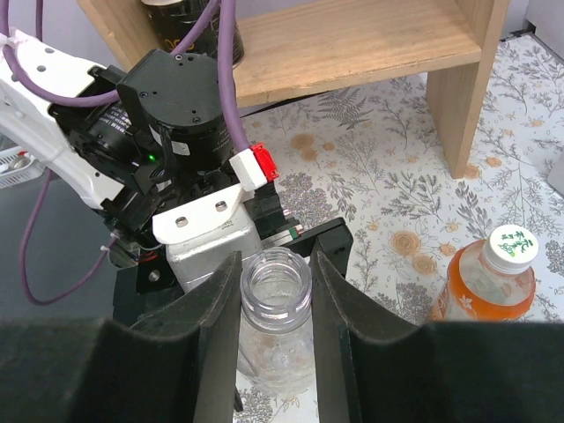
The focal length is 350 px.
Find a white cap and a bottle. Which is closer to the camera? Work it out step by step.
White cap: at (509, 250), depth ≈ 22.9 cm
Bottle: at (490, 285), depth ≈ 25.3 cm
Comparison: 22.9 < 25.3
Answer: white cap
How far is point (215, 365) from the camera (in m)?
0.076
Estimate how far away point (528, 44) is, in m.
0.652
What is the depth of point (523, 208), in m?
0.474
